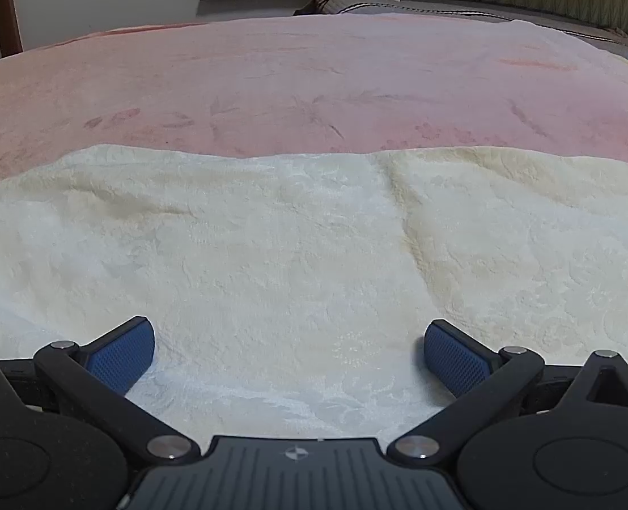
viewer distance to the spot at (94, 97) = 34.2cm
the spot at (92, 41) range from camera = 52.8cm
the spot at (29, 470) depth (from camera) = 4.8cm
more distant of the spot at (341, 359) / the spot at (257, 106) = the spot at (257, 106)
